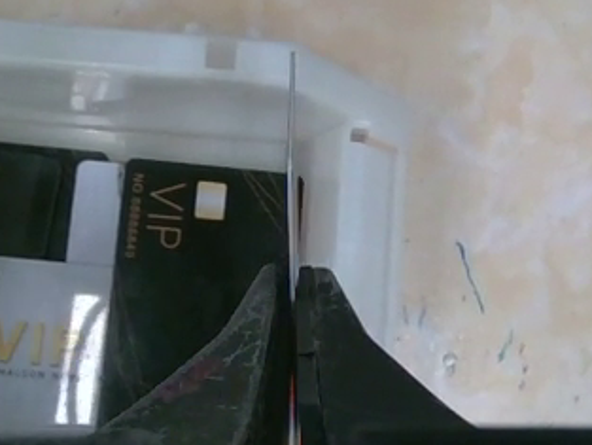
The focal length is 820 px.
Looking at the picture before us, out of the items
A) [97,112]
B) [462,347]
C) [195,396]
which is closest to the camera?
[195,396]

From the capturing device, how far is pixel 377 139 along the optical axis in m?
0.229

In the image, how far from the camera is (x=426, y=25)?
10.80 inches

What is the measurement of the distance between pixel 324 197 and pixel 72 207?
7.5cm

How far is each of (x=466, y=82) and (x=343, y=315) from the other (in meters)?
0.177

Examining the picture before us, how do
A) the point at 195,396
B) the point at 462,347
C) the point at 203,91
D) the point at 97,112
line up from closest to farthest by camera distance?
the point at 195,396 → the point at 203,91 → the point at 97,112 → the point at 462,347

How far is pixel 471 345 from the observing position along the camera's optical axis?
26.9cm

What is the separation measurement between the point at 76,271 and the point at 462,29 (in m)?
0.149

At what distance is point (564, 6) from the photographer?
0.922 feet

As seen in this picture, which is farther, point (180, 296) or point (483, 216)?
point (483, 216)

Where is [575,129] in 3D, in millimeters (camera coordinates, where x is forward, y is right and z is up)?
(279, 97, 32)

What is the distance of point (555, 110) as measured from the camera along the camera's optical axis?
0.913 ft

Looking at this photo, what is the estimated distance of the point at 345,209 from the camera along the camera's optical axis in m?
0.223

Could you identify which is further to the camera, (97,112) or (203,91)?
(97,112)

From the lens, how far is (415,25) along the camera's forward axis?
27.4cm

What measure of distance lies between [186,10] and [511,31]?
112 mm

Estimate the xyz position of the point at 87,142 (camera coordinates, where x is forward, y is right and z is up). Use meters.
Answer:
(0.247, -0.062, 0.024)

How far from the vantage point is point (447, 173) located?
272mm

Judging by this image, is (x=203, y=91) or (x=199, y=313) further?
(x=199, y=313)

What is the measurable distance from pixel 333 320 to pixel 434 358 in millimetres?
161

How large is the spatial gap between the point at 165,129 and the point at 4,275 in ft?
0.205

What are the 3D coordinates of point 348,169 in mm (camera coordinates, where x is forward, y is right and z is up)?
(223, 15, 15)

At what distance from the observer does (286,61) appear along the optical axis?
0.623ft
